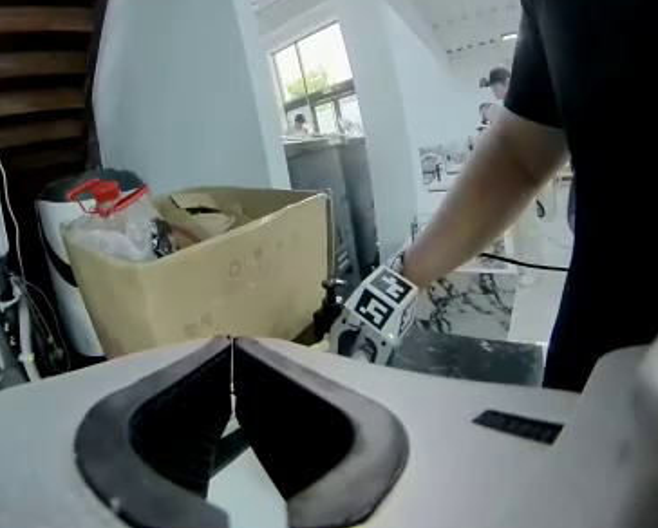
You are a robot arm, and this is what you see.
Find the distance between the spot at pixel (62, 198) and the camera. (in mm) No need to be exact. Leave out the unit.
=> 742
What's the camera's distance to the spot at pixel (376, 78)? (in mm) No need to be exact. Leave out the unit.
=> 1306
whats closer to the camera the spot at pixel (223, 275) or the spot at pixel (26, 131)
=> spot at pixel (223, 275)
I need the actual distance from the spot at pixel (62, 198) to the spot at pixel (138, 302), not the on-screen one. (in mm) No need to be exact. Leave out the unit.
=> 954
For this image, determine the depth of the spot at pixel (214, 308). (in mm) No need to be exact. Leave out the unit.
=> 439
